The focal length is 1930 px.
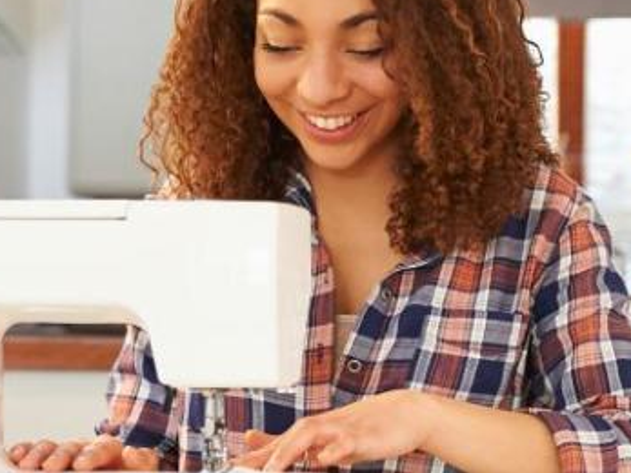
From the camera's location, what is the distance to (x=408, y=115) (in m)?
1.79

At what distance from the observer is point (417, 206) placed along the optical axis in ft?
5.70

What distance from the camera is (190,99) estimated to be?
1851 millimetres

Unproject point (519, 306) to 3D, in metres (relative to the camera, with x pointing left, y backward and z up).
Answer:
(-0.19, -1.77, -0.06)

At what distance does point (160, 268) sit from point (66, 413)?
1797 millimetres

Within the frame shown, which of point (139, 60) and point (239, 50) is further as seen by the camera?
point (139, 60)

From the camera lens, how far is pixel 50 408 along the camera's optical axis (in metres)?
3.12

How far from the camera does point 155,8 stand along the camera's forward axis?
5.03 meters

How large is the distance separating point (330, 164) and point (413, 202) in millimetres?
83

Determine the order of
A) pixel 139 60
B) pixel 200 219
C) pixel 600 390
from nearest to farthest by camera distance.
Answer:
pixel 200 219 < pixel 600 390 < pixel 139 60

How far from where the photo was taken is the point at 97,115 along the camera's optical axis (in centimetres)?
511

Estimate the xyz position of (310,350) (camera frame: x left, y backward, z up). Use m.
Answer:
(0.00, -1.78, -0.10)

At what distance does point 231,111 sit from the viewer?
1841 mm

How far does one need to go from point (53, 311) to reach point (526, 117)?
57 centimetres

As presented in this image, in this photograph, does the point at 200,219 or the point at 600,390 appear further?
the point at 600,390

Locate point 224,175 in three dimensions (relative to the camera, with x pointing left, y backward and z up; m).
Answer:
(0.09, -1.85, 0.06)

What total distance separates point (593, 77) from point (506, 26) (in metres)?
3.63

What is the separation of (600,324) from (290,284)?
16.8 inches

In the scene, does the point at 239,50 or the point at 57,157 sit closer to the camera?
the point at 239,50

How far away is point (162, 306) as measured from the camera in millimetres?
1364

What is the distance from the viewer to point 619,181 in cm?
530

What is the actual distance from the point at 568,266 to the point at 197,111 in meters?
0.38

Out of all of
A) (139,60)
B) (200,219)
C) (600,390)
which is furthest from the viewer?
(139,60)
